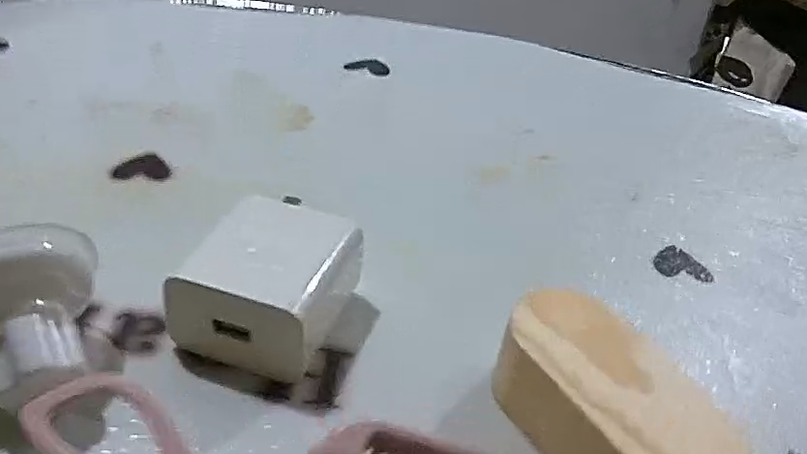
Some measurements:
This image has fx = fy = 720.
Does the width of the white charger cube located at (265, 279) exceed 9 centimetres?
(a) Yes
(b) No
(b)
Which way in the image, up or down, should the robot move the white charger cube located at (265, 279) to put it at the oval wooden block located at (618, 418)?
(a) down
(b) up
(a)
Imagine someone sliding the white charger cube located at (265, 279) over to the white suction cap located at (21, 293). Right or left, in the image?
(a) right
(b) left
(b)
Going by the photo, to move the oval wooden block located at (618, 418) to where the white suction cap located at (21, 293) is, would you go right or left?
(a) left
(b) right
(a)
